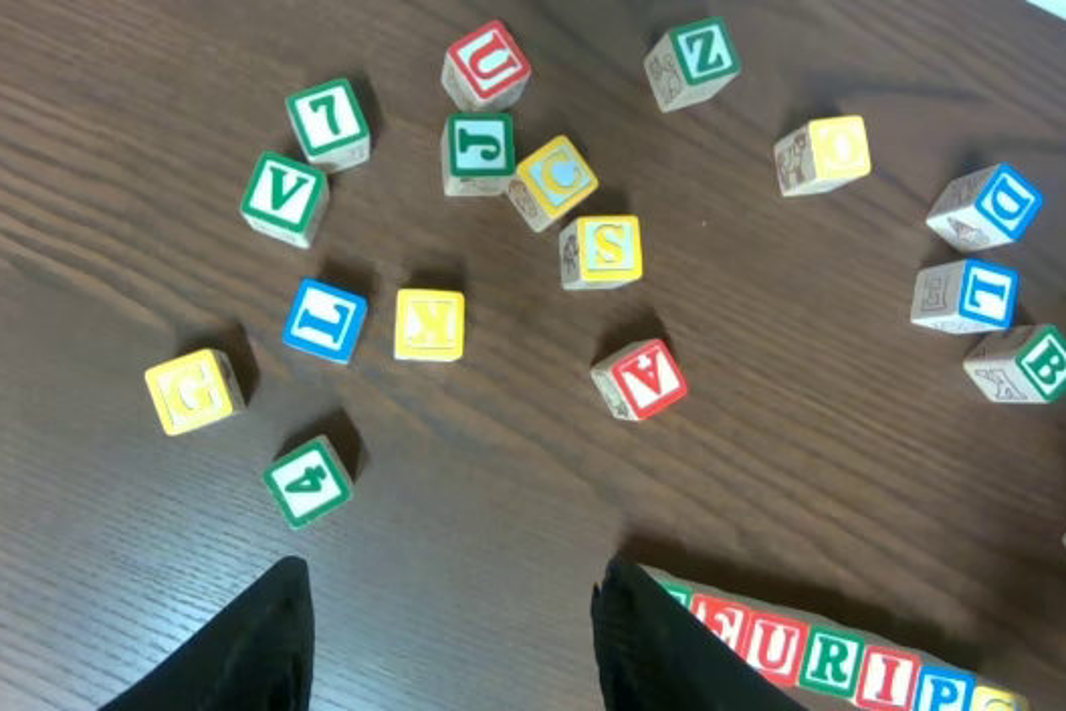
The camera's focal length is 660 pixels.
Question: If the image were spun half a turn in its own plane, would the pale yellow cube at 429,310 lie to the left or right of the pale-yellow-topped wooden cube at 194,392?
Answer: left

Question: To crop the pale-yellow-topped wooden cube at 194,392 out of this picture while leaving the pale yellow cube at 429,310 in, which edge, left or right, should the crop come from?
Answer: left

